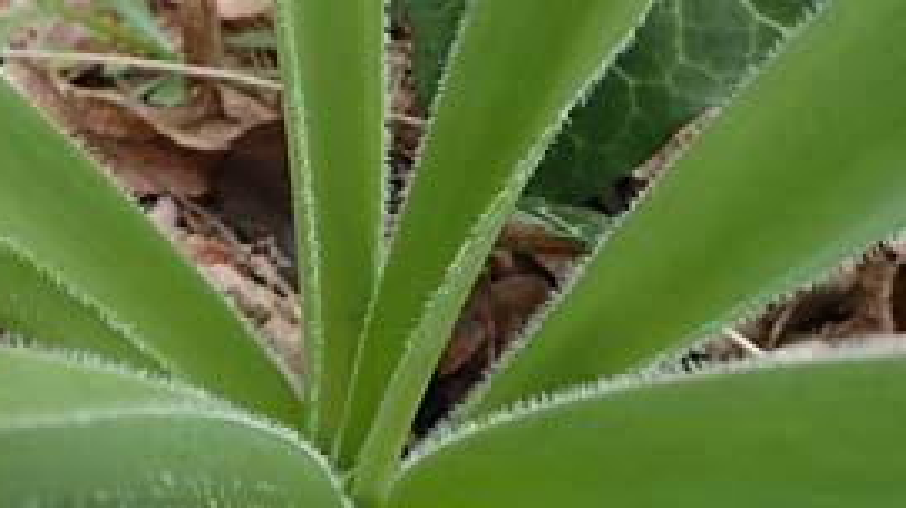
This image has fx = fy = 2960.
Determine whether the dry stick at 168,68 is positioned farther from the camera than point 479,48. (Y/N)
Y.
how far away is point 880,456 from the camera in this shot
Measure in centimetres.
Around 32.3 centimetres.
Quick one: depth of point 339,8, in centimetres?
Around 39.9 centimetres.
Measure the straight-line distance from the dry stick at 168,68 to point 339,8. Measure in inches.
Around 3.5 inches.
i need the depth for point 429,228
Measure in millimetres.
Around 389 millimetres.
